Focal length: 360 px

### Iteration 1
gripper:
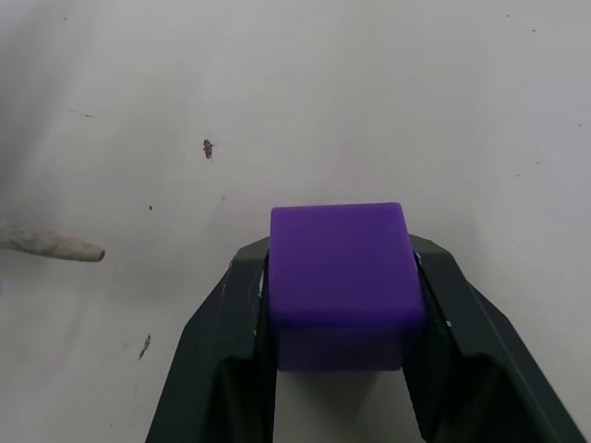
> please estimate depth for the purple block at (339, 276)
It's roughly 2.7in from the lens.

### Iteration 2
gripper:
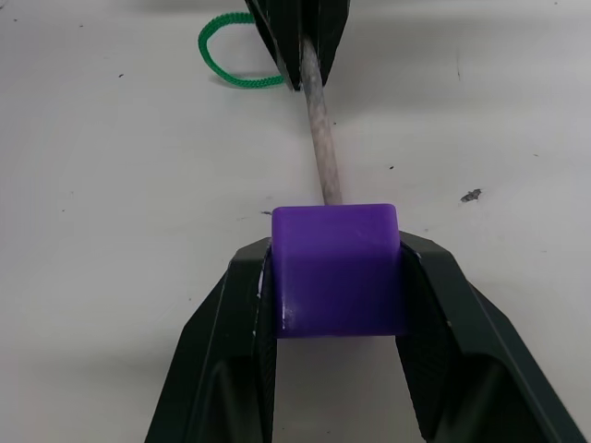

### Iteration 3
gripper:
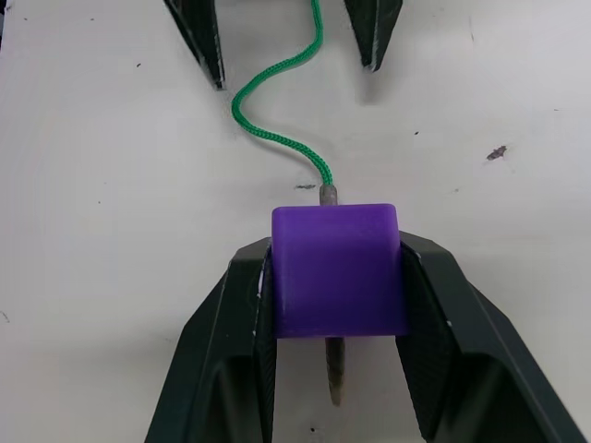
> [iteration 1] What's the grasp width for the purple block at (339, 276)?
My estimate is 1.1in.
